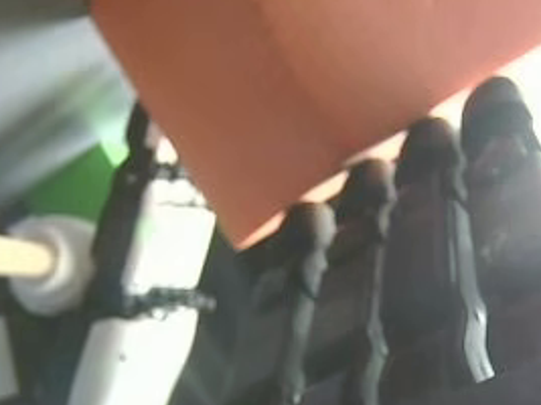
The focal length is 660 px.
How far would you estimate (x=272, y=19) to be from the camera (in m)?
0.177

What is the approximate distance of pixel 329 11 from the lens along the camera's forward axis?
0.602 ft

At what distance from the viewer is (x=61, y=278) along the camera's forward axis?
1.074 ft

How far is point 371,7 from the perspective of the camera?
18.9cm

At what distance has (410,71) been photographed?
0.611ft

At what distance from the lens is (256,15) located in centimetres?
17.8

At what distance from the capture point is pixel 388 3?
191mm

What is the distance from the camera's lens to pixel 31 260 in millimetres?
308
